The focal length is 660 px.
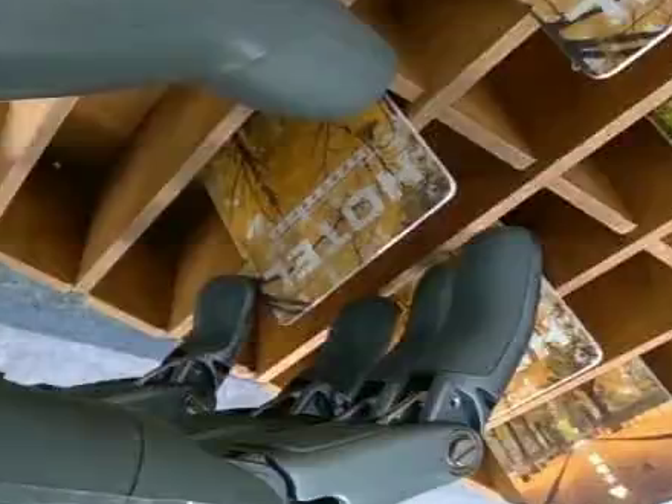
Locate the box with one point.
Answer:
(607,127)

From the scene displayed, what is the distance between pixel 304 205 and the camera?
0.468ft

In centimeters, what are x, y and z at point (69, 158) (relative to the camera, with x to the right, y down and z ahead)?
(-7.4, -2.6, 18.7)

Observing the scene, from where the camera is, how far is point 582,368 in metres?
0.151

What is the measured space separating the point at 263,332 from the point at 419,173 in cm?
7.0

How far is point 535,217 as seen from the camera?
6.95 inches

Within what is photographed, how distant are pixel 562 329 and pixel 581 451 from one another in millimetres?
54

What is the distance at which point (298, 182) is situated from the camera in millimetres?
144

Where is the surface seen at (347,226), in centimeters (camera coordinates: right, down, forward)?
(0.2, -0.5, 13.6)

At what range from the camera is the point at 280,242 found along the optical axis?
145 millimetres

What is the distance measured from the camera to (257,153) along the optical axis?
152 mm

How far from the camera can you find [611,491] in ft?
0.598

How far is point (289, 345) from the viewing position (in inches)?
6.73
